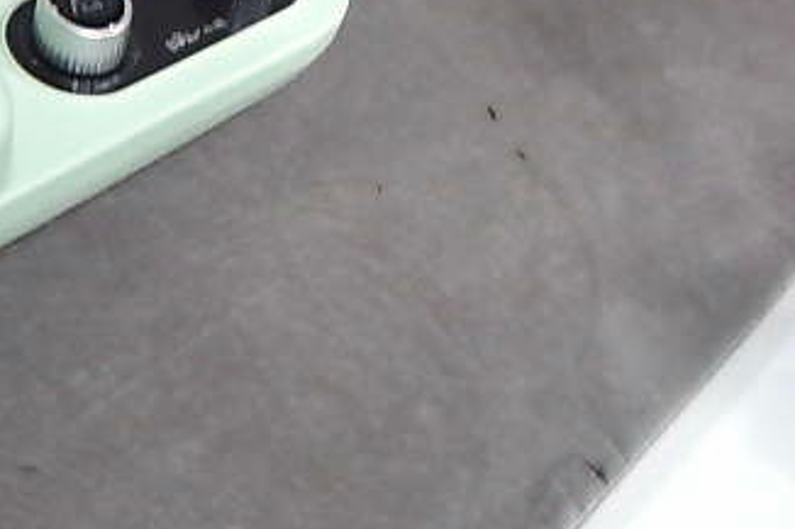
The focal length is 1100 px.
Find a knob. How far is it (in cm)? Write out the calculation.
Location: (81, 13)
Opposite edges: (35, 15), (127, 30)
Size in pixels = √((127 - 35)² + (30 - 15)²) = 93 px
True size ≈ 3.1 cm
Depth = focal length × true size / size in pixels = 1100 × 3.1 / 93 = 36.7 cm
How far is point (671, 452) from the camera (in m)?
0.468
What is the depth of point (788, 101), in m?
0.595
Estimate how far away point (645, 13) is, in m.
0.600
